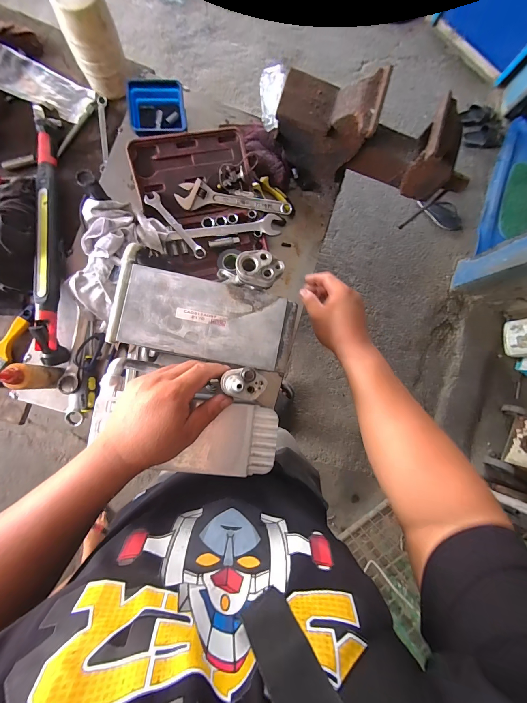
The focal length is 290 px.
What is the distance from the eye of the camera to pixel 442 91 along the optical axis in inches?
56.17

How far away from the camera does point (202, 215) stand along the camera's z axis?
612mm

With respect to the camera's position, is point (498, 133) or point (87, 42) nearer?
point (87, 42)

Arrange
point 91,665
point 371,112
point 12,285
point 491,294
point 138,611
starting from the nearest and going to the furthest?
1. point 91,665
2. point 138,611
3. point 371,112
4. point 12,285
5. point 491,294

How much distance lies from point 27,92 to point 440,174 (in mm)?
882

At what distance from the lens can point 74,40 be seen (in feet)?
1.788

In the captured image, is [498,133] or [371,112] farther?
[498,133]

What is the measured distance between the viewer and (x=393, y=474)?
1.168 ft

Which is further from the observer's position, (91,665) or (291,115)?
(291,115)

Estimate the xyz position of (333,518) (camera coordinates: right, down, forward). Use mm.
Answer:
(336, 807, 1399)

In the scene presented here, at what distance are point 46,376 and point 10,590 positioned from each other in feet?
1.149

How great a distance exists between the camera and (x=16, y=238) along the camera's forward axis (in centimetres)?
55.0

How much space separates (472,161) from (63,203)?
177.3cm

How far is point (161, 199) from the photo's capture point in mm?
592

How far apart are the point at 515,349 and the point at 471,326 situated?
0.236 metres

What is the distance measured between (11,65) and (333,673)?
1.082m

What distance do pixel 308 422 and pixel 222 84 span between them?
173.6 centimetres

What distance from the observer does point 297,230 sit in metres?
0.659

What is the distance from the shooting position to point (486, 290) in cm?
133.4

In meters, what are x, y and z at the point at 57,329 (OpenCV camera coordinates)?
(-0.404, -0.043, 0.568)

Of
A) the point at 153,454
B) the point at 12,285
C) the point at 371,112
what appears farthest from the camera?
the point at 12,285

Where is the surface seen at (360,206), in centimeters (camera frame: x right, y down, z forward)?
(48.9, -72.9, 145.1)

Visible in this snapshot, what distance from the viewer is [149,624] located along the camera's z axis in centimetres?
18.3
